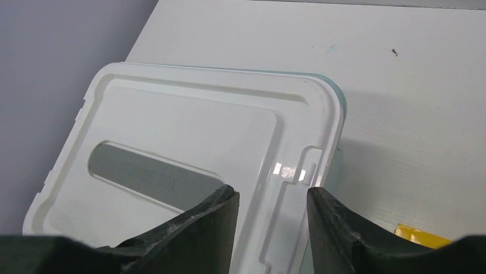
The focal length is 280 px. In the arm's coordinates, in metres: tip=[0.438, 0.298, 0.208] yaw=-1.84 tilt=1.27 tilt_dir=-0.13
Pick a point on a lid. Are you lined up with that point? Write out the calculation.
Lid: at (184, 129)
Where the gripper would land if lowered straight down: (297, 206)
Error right in the picture ≈ -0.103 m
Error up in the picture ≈ 0.074 m
Picture right, in the arm's axes = (cos(yaw), sin(yaw)) = (cos(-1.84), sin(-1.84)) = (-0.266, -0.964)
Picture up, in the arm's axes = (-sin(yaw), cos(yaw)) = (0.964, -0.266)
Move = error right * picture right + error up * picture up = -0.103 * (-0.266, -0.964) + 0.074 * (0.964, -0.266) = (0.099, 0.080) m
Target = tip + move = (0.438, 0.298) + (0.099, 0.080) = (0.537, 0.378) m
Length of the move = sqrt(0.099^2 + 0.080^2) = 0.127 m
Lined up (within 0.02 m)? 0.127 >= 0.02, so no
